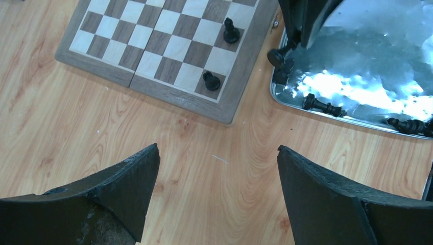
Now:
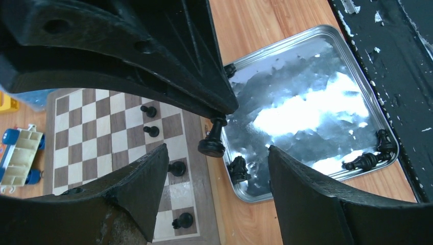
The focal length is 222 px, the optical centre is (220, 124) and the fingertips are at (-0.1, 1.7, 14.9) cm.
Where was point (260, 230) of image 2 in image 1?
[270, 132]
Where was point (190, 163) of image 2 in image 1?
[246, 37]
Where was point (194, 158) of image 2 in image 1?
[252, 35]
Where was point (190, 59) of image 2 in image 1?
out of view
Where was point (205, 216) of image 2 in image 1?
[232, 90]
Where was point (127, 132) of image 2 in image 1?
out of view
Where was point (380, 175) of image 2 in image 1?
[411, 145]
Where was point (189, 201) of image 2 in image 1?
[224, 70]
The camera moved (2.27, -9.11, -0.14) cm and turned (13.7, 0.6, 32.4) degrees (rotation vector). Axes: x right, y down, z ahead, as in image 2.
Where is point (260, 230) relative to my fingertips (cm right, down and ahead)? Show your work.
In image 1: (270, 132)
Lens distortion: small
Corrected for the turn = (270, 132) rotated by (-13.7, -0.6, -32.4) degrees = (280, 155)
Disparity in y = 155 - 230 = -75 px
Pixels from centre = 155 - 124 = 31 px
Depth = (focal length · move down - pixels from centre · move ahead) / disparity = (222 · (-9.11) - 31 · (-0.14)) / (-75) = (-2022.42 - (-4.34)) / (-75) = -2018.08 / (-75) = 26.9 cm
Right of the camera ≈ 4.9 cm
Down from the camera ≈ 13.0 cm
Offset = (right, down, depth) - fingertips = (4.9, 13.0, 26.9) - (-0.1, 1.7, 14.9) = (5.0, 11.3, 12.0) cm
Between the fingers? no
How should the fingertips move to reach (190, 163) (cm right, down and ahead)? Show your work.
In image 1: (246, 37)
Lens distortion: small
Corrected for the turn = (246, 37) rotated by (-13.7, -0.6, -32.4) degrees = (209, 92)
Disparity in y = 92 - 163 = -71 px
Pixels from centre = 92 - 124 = -32 px
Depth = (focal length · move down - pixels from centre · move ahead) / disparity = (222 · (-9.11) - (-32) · (-0.14)) / (-71) = (-2022.42 - 4.48) / (-71) = -2026.9 / (-71) = 28.5 cm
Right of the camera = (x - centre x) · depth / focal length = (190 - 220) · 28.5 / 222 = -3.9 cm
Down from the camera = (y - centre y) · depth / focal length = (163 - 124) · 28.5 / 222 = 5.0 cm
Offset = (right, down, depth) - fingertips = (-3.9, 5.0, 28.5) - (-0.1, 1.7, 14.9) = (-3.8, 3.3, 13.6) cm
Between the fingers? no
